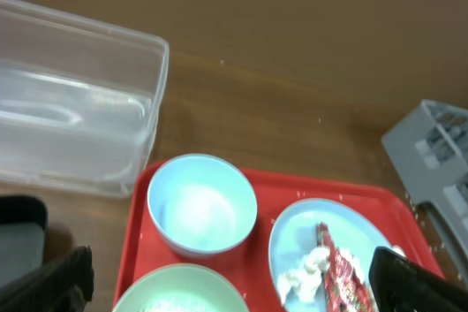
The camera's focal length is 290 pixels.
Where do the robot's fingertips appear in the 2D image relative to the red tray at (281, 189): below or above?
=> below
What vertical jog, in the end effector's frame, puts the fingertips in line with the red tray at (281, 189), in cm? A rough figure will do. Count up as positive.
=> -15
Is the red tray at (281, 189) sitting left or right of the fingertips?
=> right
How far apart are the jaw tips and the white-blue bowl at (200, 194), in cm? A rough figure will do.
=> 27
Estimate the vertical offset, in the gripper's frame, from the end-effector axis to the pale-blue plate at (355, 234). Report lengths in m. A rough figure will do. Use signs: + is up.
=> -0.19
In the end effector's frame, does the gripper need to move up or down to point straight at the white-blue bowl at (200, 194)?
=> down
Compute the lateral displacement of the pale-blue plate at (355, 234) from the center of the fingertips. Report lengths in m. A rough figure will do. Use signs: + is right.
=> 0.17
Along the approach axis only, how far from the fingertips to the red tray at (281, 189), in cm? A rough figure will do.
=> 28
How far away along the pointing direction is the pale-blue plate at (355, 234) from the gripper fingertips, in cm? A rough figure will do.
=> 24
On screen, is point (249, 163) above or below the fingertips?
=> above
